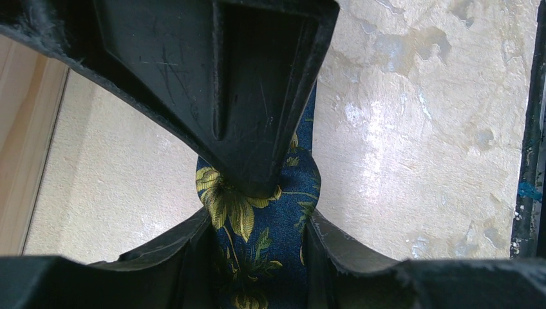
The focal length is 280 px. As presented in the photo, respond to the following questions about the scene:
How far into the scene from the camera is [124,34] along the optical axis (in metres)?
0.067

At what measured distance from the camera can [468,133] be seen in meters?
0.166

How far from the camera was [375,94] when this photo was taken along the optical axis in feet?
0.549

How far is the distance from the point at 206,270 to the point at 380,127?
0.126 meters

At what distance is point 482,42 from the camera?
170 mm

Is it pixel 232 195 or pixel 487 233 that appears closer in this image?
pixel 232 195

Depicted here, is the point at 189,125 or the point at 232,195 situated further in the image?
the point at 232,195

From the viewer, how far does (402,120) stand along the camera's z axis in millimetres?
166

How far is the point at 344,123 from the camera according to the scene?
6.53 inches

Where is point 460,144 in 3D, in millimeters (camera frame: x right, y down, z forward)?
(110, -7, 165)

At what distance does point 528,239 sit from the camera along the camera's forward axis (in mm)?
170

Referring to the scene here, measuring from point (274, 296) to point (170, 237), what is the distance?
0.049 metres

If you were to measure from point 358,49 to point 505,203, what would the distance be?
0.126 m

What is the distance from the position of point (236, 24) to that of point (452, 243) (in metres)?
0.169

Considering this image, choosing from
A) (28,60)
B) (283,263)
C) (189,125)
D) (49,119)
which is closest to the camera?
(189,125)

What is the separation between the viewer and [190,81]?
0.075m

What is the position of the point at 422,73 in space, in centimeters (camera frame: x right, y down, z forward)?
(8.9, -5.0, 16.8)

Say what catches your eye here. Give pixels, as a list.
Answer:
- tie (240,213)
